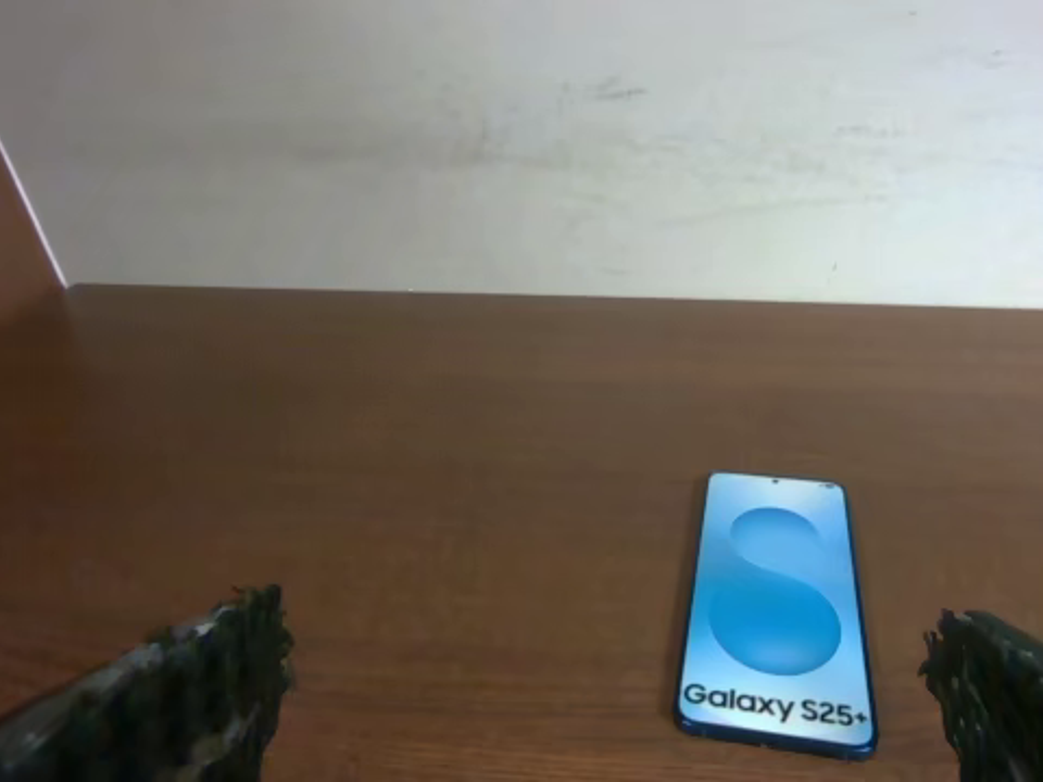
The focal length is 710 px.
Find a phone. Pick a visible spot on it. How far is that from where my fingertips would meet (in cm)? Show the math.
Where the fingertips would meet: at (615, 642), depth ≈ 9.5 cm
Phone: at (774, 665), depth ≈ 28.7 cm
Forward = object depth - fingertip depth = 28.7 - 9.5 = 19.2 cm
Right of the fingertips ≈ 6.3 cm
Down from the fingertips ≈ 7.8 cm
Total distance = sqrt(forward^2 + right^2 + down^2) = sqrt(19.2^2 + 6.3^2 + 7.8^2) = 21.7 cm
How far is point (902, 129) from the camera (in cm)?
54.4
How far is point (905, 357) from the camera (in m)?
0.528
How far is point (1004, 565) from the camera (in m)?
0.341
